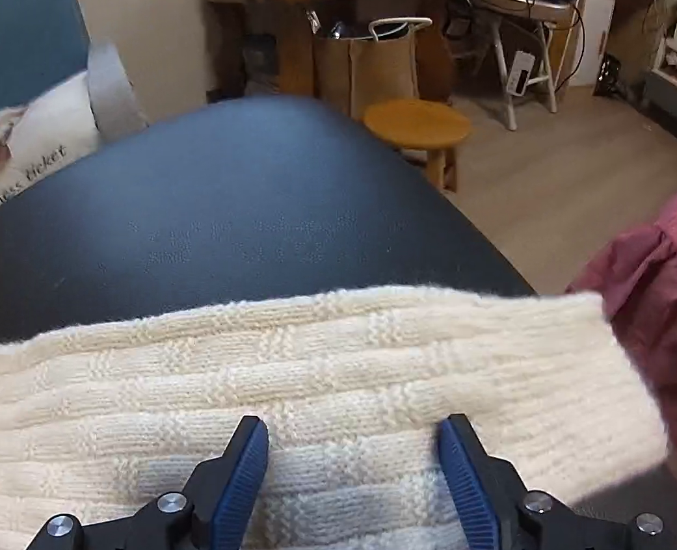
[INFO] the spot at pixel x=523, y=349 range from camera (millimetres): 130
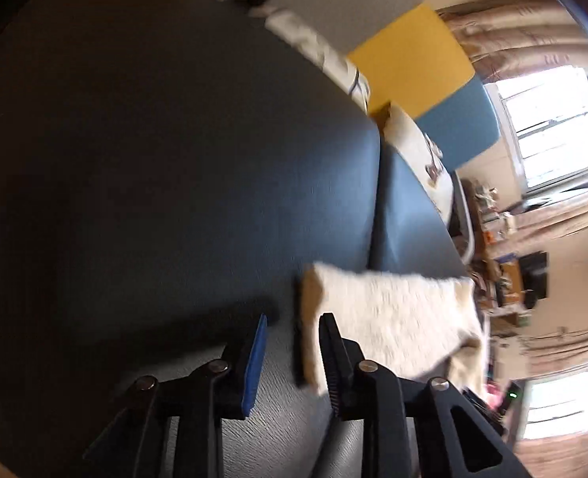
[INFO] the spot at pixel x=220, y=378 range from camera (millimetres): 70
